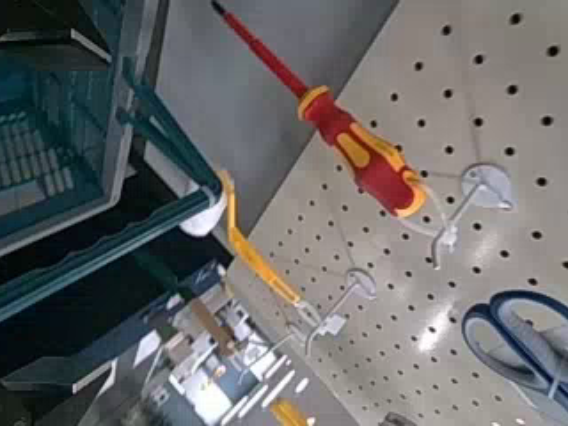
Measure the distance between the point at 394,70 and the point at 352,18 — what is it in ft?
0.231

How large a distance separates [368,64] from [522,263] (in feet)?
0.626

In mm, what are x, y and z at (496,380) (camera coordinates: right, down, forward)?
(196, 156, 344)

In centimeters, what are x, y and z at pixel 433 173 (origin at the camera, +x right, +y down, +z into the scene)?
(11.7, -3.1, 29.5)

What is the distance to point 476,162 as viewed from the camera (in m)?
0.270

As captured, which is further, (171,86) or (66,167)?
(171,86)

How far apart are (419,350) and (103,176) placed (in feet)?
1.217

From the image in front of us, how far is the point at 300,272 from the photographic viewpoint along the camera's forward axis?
46.2 centimetres

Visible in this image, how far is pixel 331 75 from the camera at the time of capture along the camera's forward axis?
0.352 metres

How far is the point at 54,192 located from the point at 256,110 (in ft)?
0.745

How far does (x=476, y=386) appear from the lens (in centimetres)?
36.3

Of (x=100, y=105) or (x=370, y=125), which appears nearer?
(x=370, y=125)

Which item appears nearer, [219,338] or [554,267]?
[554,267]

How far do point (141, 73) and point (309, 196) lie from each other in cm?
19.0

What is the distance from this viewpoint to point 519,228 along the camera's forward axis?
0.270 meters

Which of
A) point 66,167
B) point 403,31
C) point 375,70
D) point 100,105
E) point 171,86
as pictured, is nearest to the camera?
point 403,31

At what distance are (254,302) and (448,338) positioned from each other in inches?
11.35

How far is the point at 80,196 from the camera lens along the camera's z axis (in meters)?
0.404

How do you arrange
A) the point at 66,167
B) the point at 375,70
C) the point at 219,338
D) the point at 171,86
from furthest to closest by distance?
the point at 171,86, the point at 219,338, the point at 66,167, the point at 375,70

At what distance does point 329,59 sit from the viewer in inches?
13.63

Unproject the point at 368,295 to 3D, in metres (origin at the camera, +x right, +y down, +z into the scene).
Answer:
(0.088, 0.086, 0.398)

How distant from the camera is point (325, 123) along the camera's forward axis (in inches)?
9.50

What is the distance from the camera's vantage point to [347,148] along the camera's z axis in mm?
236
